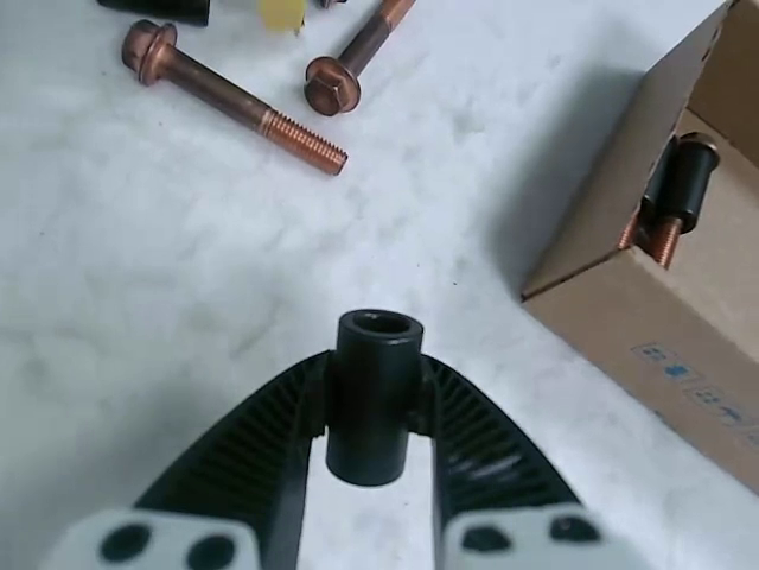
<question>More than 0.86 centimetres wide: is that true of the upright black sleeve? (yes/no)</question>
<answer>yes</answer>
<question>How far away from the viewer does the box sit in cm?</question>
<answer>15.7 centimetres</answer>
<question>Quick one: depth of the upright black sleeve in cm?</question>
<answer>11.1 centimetres</answer>
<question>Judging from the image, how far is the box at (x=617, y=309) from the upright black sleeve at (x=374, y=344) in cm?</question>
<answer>8.4 centimetres</answer>
